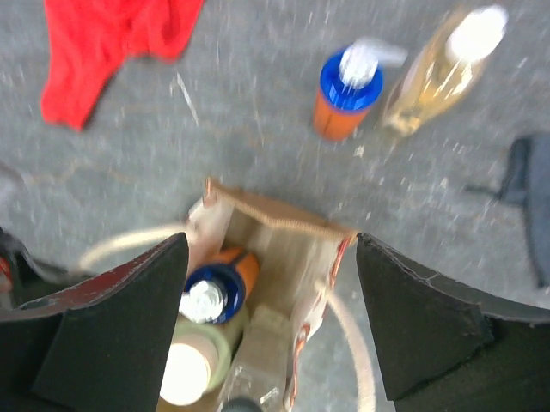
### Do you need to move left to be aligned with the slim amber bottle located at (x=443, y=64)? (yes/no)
no

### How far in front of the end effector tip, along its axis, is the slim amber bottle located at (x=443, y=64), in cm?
17.1 centimetres

